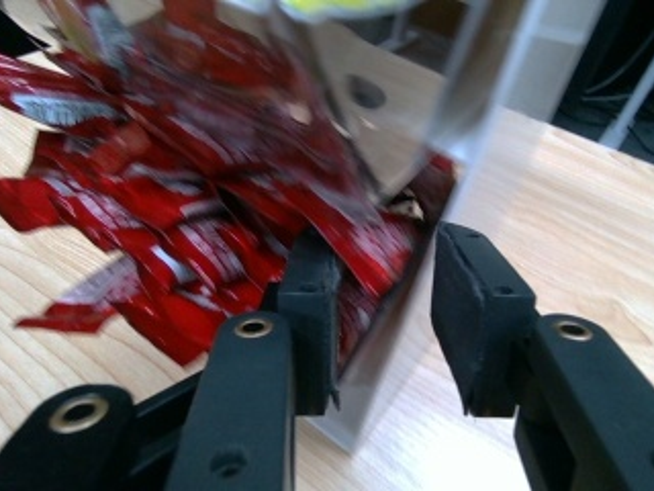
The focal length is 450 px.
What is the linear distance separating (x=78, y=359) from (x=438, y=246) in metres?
0.181

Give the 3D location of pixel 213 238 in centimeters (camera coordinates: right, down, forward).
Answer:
(-3.1, -0.2, 12.2)

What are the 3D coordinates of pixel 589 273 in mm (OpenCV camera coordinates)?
(153, 16, 250)

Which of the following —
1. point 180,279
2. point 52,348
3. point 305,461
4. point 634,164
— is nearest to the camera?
point 180,279

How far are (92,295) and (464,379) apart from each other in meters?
0.095

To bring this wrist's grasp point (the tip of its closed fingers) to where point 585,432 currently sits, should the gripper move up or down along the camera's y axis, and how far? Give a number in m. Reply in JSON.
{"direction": "down", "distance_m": 0.016}

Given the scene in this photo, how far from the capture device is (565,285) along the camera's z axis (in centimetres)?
24.4

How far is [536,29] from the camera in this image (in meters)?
0.088

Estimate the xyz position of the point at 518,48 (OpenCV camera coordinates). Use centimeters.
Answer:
(3.9, -4.0, 8.8)

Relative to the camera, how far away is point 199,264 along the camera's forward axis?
0.118 metres

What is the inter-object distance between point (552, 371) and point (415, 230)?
0.176ft

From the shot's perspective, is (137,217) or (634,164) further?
(634,164)

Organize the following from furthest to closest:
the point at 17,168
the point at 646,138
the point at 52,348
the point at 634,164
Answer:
the point at 646,138 > the point at 634,164 > the point at 17,168 > the point at 52,348

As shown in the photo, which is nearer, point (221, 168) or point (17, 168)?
point (221, 168)

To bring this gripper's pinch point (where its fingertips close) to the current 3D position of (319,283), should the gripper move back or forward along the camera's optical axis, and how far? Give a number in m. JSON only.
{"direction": "back", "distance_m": 0.033}

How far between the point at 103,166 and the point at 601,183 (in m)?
0.321

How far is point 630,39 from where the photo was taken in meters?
1.470

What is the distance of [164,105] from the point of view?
103 mm

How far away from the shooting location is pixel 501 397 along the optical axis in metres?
0.079

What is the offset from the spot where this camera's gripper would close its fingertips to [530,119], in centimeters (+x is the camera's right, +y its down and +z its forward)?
(5.0, -4.6, 2.6)

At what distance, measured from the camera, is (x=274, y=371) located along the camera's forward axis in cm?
6.3

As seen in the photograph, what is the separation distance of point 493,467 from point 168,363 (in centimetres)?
14.7

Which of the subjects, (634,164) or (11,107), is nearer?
(11,107)

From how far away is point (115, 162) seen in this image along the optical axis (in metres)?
0.114

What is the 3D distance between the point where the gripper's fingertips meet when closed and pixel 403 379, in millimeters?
102

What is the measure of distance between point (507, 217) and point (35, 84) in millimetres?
250

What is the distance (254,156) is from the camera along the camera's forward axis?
0.321ft
